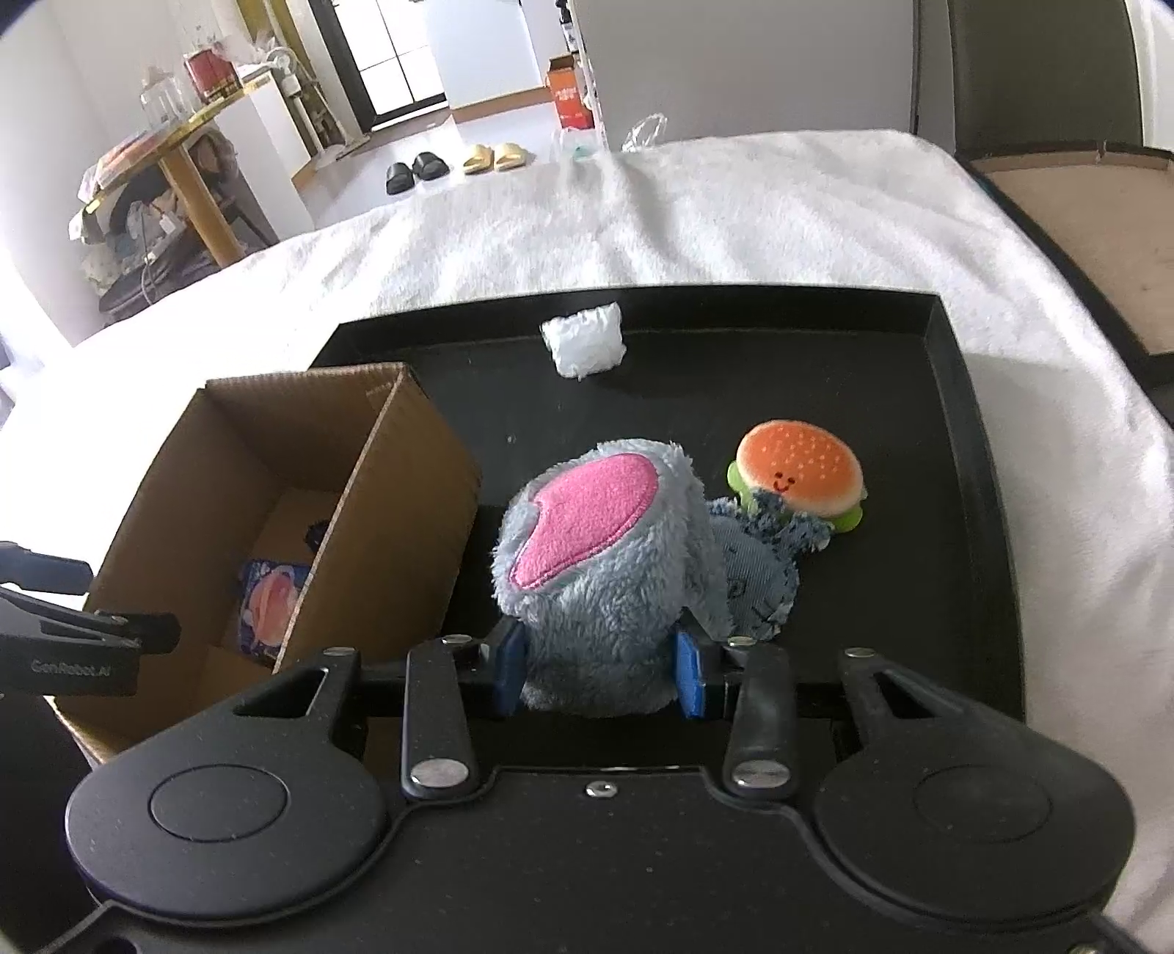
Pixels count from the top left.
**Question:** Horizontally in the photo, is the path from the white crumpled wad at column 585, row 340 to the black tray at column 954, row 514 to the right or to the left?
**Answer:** right

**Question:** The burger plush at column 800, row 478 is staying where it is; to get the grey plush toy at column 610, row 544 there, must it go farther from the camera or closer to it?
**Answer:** farther

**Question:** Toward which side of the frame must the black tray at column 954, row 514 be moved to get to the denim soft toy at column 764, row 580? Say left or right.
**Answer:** left

